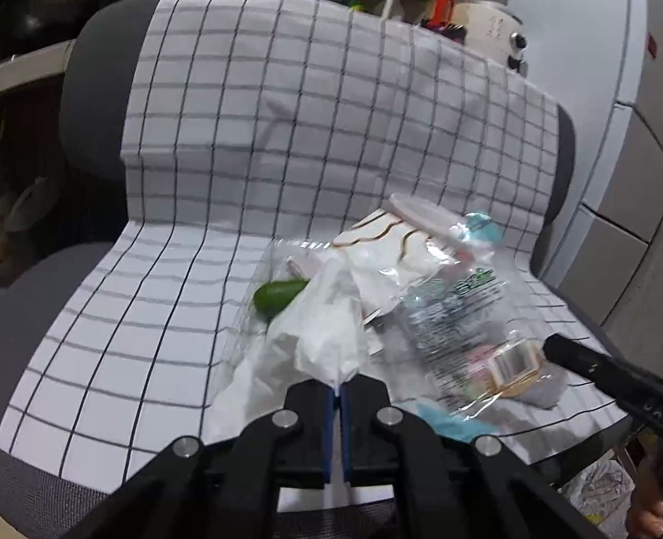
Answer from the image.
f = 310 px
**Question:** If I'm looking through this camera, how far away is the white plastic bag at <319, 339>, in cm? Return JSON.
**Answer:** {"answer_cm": 11.3}

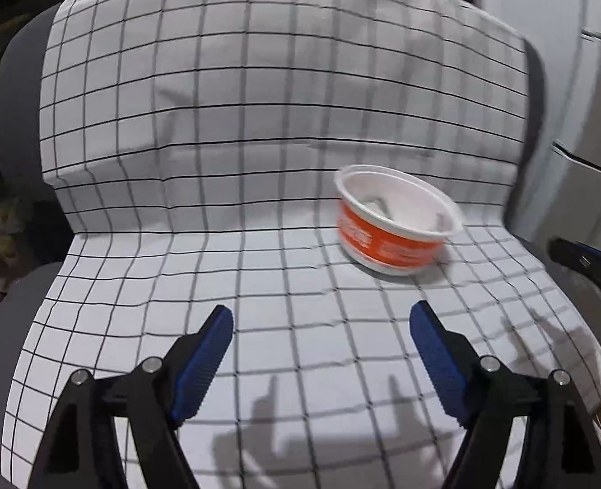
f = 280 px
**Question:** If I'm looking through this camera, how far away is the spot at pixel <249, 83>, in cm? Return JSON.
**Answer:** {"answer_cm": 24.6}

